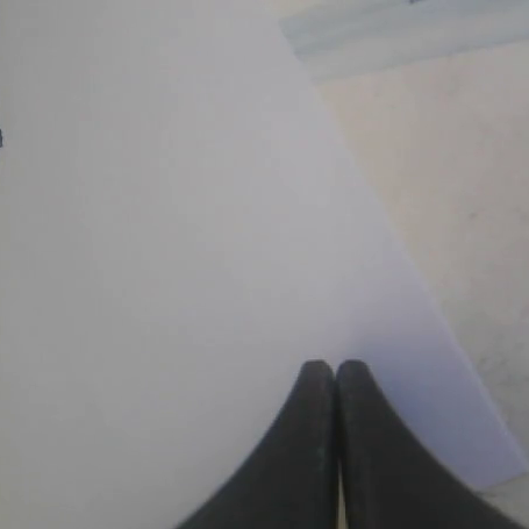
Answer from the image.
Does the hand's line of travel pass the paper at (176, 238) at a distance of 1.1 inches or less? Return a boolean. False
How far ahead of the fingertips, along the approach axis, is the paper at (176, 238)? 4 centimeters
